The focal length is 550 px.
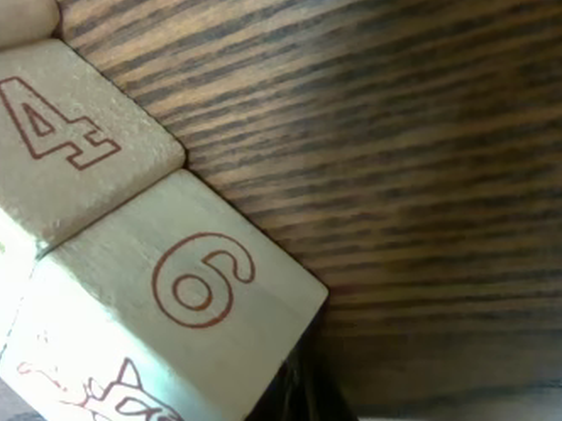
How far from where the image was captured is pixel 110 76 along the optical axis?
0.286 ft

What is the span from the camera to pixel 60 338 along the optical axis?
0.07m

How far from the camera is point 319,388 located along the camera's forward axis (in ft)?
0.27

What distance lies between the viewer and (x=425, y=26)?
0.06 meters

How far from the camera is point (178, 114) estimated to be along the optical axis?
84 mm

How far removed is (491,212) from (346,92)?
24mm

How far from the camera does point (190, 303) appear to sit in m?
0.07

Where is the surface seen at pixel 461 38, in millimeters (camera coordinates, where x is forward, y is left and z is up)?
(62, -21, 20)

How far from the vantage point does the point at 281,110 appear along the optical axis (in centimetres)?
7.6

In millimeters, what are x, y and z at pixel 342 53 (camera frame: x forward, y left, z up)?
(69, -8, 20)

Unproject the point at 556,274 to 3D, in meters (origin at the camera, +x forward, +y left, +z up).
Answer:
(0.069, -0.035, -0.008)

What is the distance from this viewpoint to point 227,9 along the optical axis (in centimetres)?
7.3

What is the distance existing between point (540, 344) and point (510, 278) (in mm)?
11

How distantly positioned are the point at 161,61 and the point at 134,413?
0.162 feet

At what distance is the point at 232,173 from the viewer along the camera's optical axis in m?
0.09

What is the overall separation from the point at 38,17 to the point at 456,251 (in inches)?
2.76

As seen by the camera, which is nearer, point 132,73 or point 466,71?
point 466,71
